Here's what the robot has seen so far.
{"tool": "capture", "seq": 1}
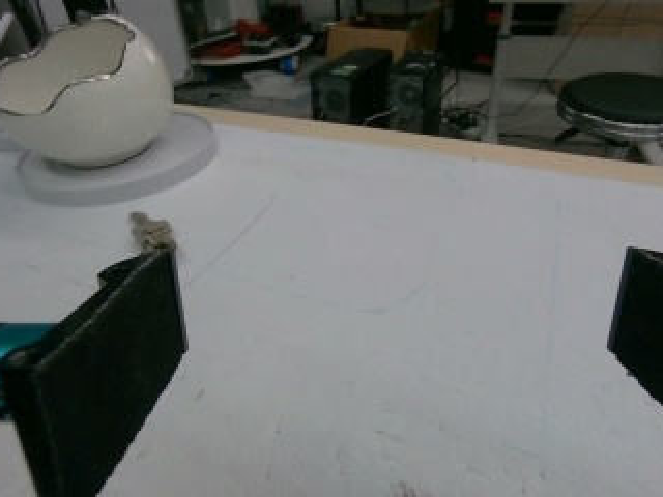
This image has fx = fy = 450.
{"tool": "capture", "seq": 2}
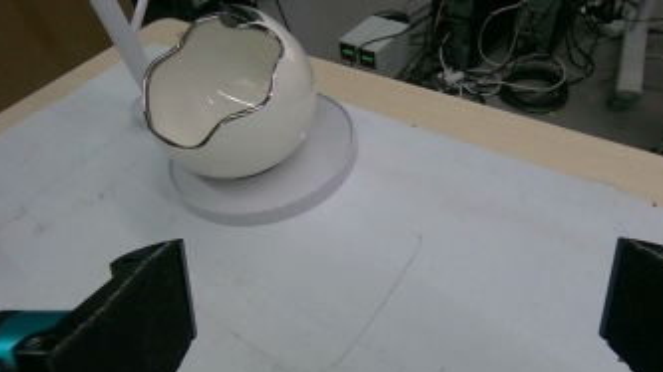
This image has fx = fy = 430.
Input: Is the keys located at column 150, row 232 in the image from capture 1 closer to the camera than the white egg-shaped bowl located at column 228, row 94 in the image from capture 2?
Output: yes
